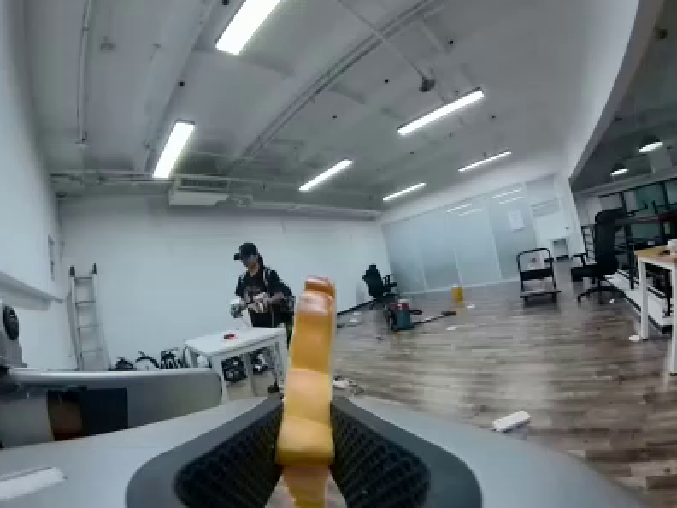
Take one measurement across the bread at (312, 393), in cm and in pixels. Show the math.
Real span: about 2.1 cm
Edges: (284, 393), (332, 393)
Span in pixels = 332 - 284 = 48 px
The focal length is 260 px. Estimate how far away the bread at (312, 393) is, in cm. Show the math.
Depth = focal length * real span / span in pixels = 260 * 2.1 / 48 = 11.4 cm
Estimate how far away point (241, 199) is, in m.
4.66
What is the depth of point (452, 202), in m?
5.62
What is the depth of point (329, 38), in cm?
221.8
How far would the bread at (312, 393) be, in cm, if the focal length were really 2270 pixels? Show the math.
Depth = focal length * real span / span in pixels = 2270 * 2.1 / 48 = 99.3 cm
